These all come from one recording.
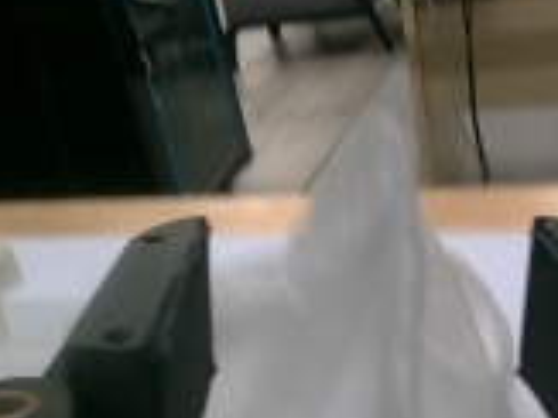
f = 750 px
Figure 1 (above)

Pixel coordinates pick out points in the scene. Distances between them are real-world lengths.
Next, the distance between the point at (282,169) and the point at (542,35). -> Somewhere around 1.09 m.
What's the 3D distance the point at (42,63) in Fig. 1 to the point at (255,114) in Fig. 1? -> Straight line: 1.44 m.
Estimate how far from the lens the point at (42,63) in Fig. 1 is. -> 1.60 m from the camera.
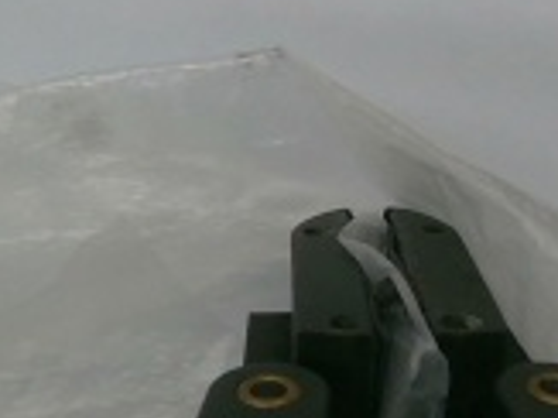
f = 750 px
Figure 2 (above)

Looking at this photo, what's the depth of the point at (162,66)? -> Looks like 0.14 m.
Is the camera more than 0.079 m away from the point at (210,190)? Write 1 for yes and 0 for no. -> 1
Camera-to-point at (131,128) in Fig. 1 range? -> Close to 1.71 m.
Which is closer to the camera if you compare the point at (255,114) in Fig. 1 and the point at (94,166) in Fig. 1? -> The point at (94,166) in Fig. 1 is the nearer one.
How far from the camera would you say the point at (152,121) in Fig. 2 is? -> 0.14 m or so.
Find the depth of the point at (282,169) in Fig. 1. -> I'd estimate 2.40 m.
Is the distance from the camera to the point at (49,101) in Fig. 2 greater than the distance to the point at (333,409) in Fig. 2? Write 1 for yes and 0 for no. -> 1
